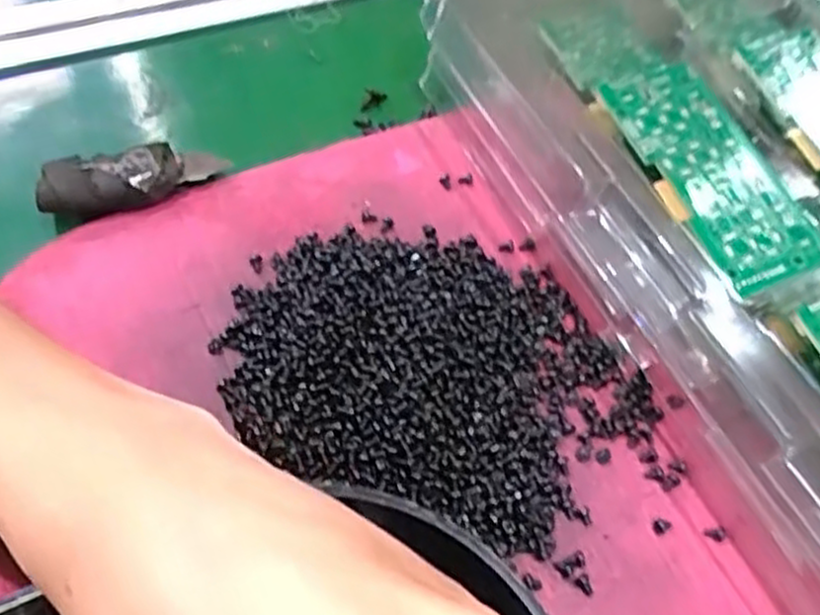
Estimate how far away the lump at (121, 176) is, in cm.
30.5
